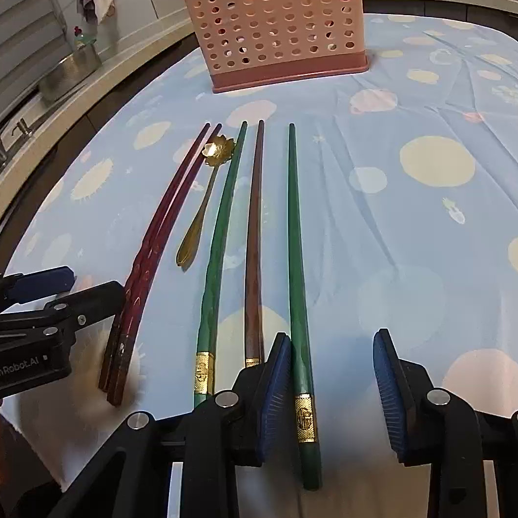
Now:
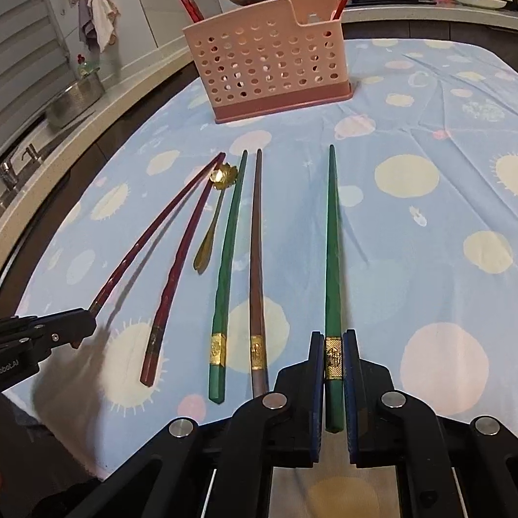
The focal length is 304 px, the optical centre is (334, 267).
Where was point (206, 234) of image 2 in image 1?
[193, 220]
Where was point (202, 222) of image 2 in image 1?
[188, 204]
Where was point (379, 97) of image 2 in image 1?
[400, 72]
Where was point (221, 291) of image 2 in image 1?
[209, 294]
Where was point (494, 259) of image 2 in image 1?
out of view
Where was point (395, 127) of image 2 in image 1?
[420, 105]
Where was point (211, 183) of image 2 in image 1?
[202, 158]
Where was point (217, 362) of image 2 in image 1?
[203, 390]
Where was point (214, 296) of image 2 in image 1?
[200, 301]
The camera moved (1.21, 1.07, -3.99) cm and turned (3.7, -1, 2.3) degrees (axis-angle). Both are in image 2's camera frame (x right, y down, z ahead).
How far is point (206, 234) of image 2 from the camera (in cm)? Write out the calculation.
Same point in image 1: (193, 220)
Lens distortion: too large to triangulate
Depth ≈ 22.1 cm
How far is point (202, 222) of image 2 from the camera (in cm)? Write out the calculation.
Same point in image 1: (188, 204)
Lens distortion: too large to triangulate
Depth ≈ 23.1 cm
